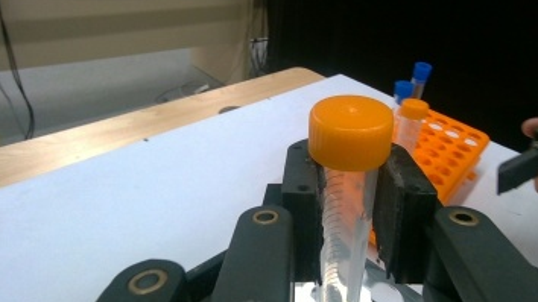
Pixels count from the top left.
Does the cap at (351, 132) miss out on being the less distant of it and the orange-capped tube from the lens?
[A] no
[B] yes
=> A
A robot ignoring depth compares the image sizes of the orange-capped tube and the cap at (351, 132). Would it underestimate or overestimate the true size of the cap at (351, 132) relative to the orange-capped tube?
[A] underestimate
[B] overestimate
=> B
For someone looking through this camera's viewfinder, is the cap at (351, 132) on their right or left?
[A] right
[B] left
=> A
